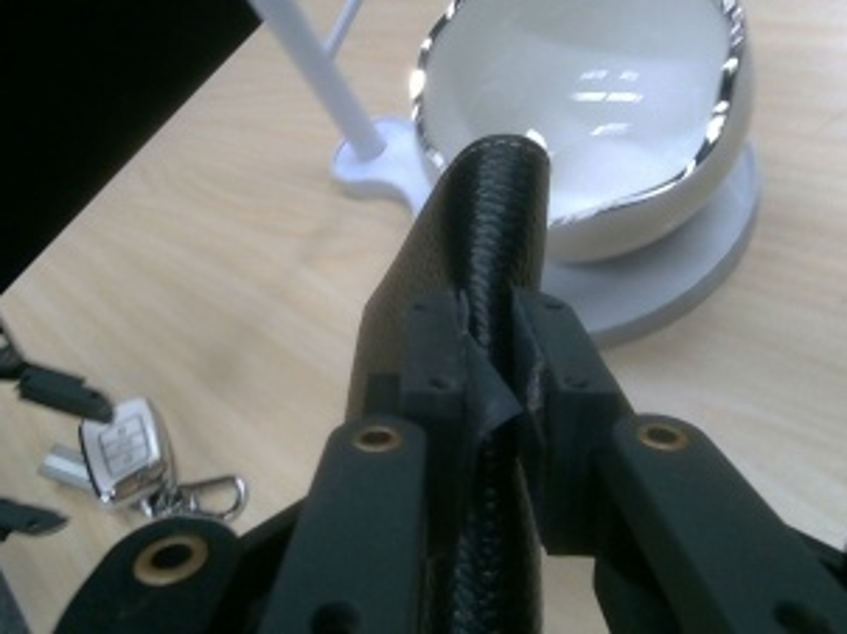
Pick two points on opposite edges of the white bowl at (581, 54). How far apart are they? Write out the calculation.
Actual span: about 12.7 cm
Opposite edges: (416, 110), (750, 110)
Span in the image = 750 - 416 = 334 px
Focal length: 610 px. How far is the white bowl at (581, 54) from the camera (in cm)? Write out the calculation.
Depth = focal length * actual span / span in the image = 610 * 12.7 / 334 = 23.2 cm
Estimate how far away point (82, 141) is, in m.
0.87
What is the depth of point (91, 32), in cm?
83.9
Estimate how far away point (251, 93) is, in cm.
53.5
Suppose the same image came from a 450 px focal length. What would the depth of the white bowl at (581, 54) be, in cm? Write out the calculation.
Depth = focal length * actual span / span in the image = 450 * 12.7 / 334 = 17.1 cm
